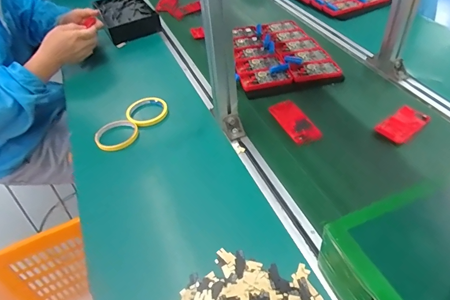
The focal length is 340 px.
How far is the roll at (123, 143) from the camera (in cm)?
73.1
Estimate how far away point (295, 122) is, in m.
0.723
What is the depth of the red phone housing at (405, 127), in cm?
70.1
